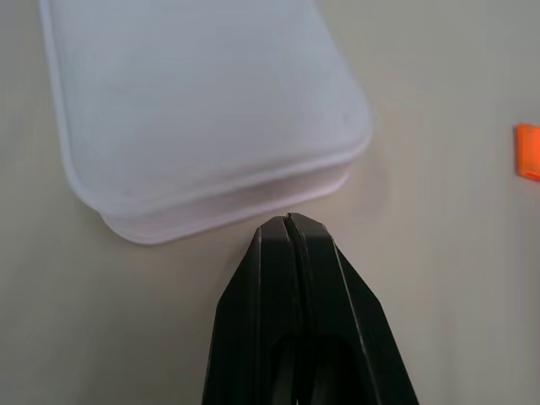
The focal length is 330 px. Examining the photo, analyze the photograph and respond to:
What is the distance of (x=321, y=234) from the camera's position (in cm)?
7.3

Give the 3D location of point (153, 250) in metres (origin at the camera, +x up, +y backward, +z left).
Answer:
(-0.014, -0.099, 0.033)

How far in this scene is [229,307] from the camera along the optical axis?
0.209 feet

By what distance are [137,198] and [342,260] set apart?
5.1 cm

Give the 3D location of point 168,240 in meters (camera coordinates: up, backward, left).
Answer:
(-0.012, -0.100, 0.029)

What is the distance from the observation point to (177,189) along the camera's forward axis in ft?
0.270

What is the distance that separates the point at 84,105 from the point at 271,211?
0.199 feet

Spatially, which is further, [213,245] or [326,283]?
[213,245]

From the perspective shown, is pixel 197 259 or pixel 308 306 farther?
pixel 197 259

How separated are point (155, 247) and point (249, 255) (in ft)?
0.127

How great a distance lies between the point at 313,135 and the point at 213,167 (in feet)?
0.093

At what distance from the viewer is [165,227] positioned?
0.308ft

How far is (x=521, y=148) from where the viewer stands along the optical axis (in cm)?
12.8

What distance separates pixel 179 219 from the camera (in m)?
0.092

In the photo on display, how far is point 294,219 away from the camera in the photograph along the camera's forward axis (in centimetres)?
8.0

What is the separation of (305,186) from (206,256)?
0.036m

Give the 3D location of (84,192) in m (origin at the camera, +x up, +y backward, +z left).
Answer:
(0.002, -0.082, 0.045)

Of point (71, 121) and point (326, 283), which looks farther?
point (71, 121)

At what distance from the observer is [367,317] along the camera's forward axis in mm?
60

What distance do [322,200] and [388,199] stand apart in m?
0.023

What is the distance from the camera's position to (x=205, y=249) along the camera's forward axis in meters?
0.100
